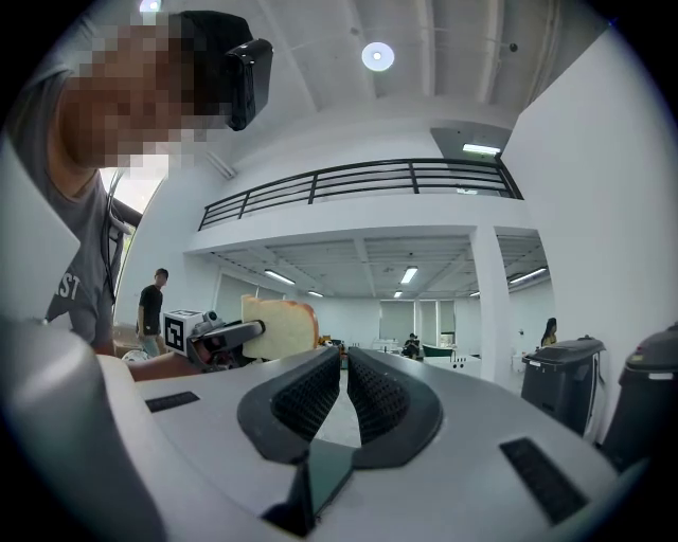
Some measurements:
Quick one: depth of the bread (m)? Format: JSON
Answer:
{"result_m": 0.25}
